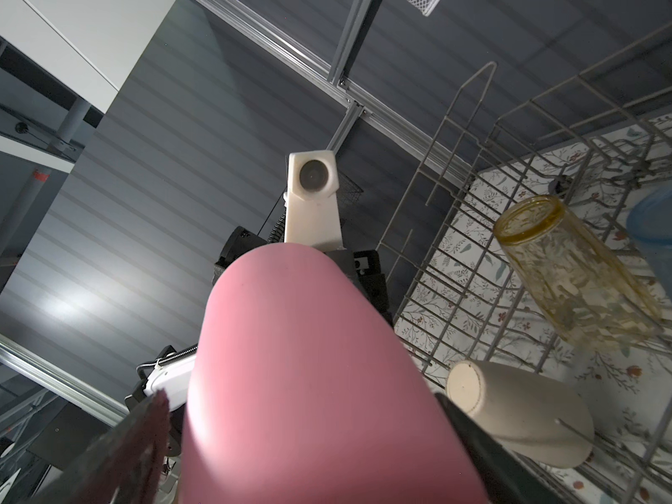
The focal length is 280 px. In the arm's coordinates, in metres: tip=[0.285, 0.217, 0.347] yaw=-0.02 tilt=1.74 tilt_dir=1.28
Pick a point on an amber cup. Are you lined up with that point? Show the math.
Amber cup: at (571, 279)
Where the gripper would land if lowered vertically: below the image
Offset right in the image: about 0.138 m
Offset up in the image: about 0.168 m
Image right, in the arm's axes = (cos(yaw), sin(yaw)) = (cos(-0.02), sin(-0.02)) = (1.000, -0.020)
Image up, in the arm's axes = (-sin(yaw), cos(yaw)) = (0.020, 1.000)
Move = offset right * image right + offset up * image up = 0.138 * (1.000, -0.020) + 0.168 * (0.020, 1.000) = (0.141, 0.165) m
Goal = tip + move = (0.285, 0.217) + (0.141, 0.165) = (0.426, 0.382) m
Length of the move = sqrt(0.141^2 + 0.165^2) = 0.217 m
Lined up (within 0.02 m)? 0.217 >= 0.02, so no
